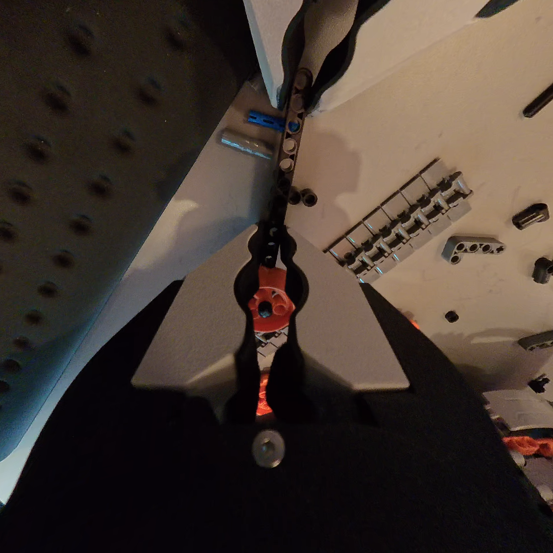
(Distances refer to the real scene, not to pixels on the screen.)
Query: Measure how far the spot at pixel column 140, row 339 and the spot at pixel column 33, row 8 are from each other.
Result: 11.0 cm.
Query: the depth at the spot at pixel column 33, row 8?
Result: 8.1 cm.
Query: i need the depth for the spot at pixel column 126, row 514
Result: 4.4 cm.
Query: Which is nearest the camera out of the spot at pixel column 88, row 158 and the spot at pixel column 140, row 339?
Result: The spot at pixel column 140, row 339.
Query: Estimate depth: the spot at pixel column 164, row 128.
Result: 10.4 cm.
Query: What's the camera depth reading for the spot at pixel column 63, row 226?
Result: 12.1 cm.
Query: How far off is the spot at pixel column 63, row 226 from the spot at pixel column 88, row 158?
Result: 3.5 cm.
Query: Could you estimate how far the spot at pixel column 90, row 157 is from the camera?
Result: 10.7 cm.
